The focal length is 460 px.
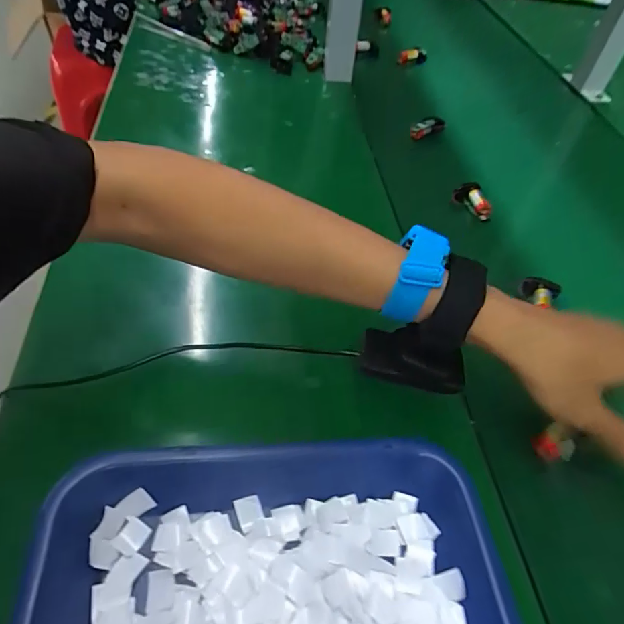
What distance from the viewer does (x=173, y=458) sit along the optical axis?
272 millimetres

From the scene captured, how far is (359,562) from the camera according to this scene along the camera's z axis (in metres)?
0.27

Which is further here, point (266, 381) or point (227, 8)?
point (227, 8)

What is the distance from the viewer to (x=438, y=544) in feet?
0.93

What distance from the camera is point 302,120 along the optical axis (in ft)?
2.27

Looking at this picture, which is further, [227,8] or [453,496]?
[227,8]

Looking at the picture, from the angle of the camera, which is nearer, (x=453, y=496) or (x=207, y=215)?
(x=207, y=215)

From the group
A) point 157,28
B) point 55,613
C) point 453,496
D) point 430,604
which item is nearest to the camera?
point 55,613

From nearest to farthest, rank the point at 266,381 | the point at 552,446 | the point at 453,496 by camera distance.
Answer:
the point at 453,496
the point at 552,446
the point at 266,381

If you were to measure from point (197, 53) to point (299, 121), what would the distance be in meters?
0.20

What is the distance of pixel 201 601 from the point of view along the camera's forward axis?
0.25 meters

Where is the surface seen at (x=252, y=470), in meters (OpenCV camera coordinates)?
(-0.037, 0.099, 0.285)

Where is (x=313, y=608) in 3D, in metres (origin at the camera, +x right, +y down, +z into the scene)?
(0.001, 0.165, 0.253)

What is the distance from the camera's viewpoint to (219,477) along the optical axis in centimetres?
28.1

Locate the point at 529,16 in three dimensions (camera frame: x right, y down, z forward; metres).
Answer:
(0.539, -0.733, 1.130)

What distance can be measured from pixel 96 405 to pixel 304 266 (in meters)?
0.33

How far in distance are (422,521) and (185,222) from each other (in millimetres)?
237

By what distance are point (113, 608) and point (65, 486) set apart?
0.228 ft

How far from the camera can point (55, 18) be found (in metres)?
1.51

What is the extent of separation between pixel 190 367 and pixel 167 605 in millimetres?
272

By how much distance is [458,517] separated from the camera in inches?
11.20

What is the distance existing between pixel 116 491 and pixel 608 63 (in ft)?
3.04

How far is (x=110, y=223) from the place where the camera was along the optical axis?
25.2cm
